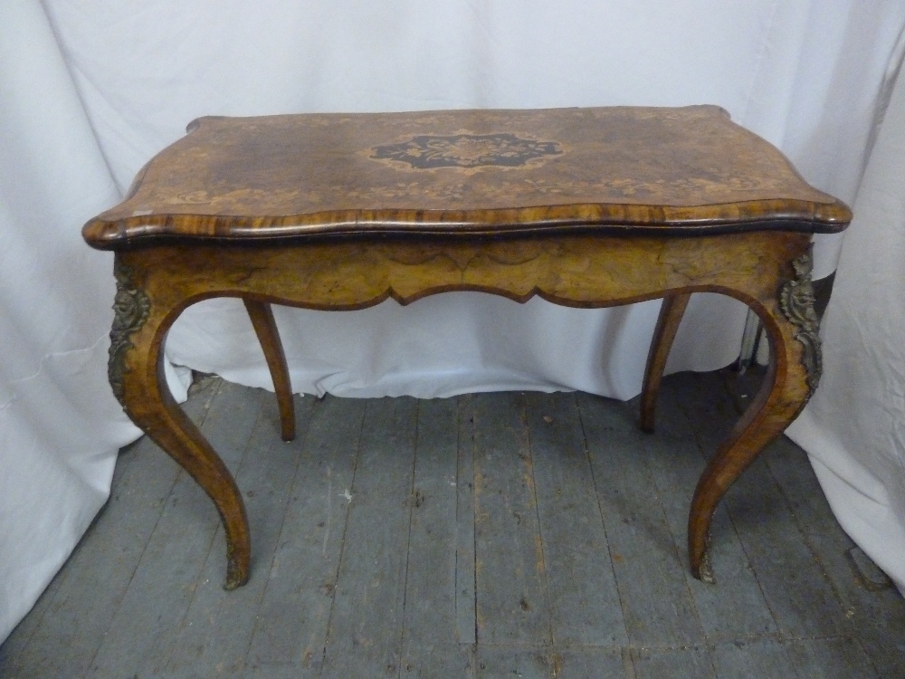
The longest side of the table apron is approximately 82.0 centimeters.
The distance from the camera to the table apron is 88.5 centimeters.
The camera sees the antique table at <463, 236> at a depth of 83.9 centimeters.
